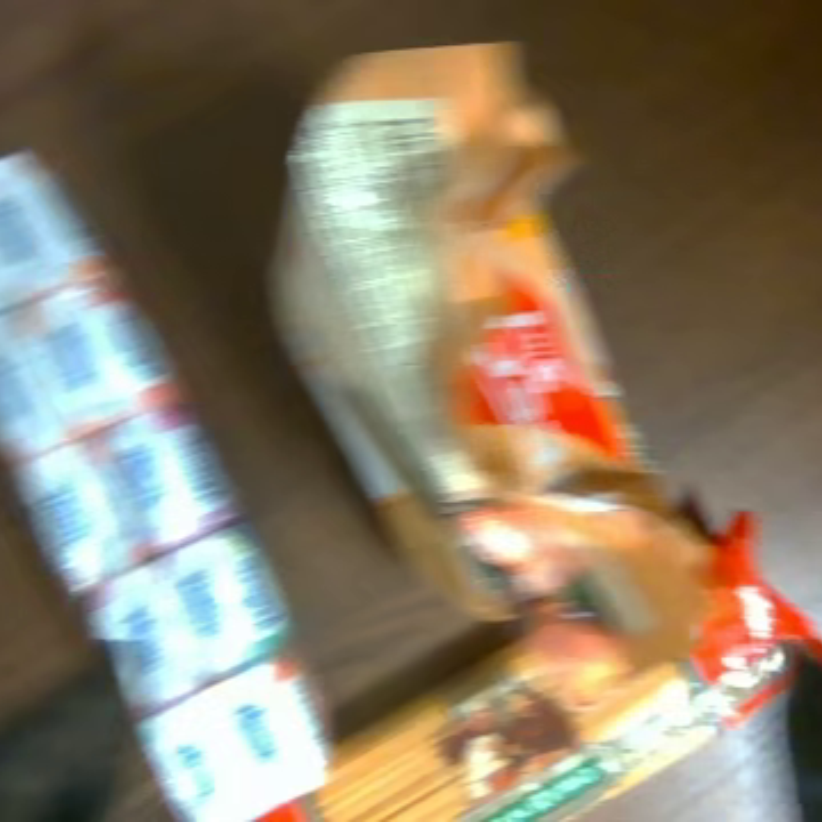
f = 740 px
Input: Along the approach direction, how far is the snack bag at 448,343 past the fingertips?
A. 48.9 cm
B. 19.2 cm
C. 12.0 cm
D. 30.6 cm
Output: C
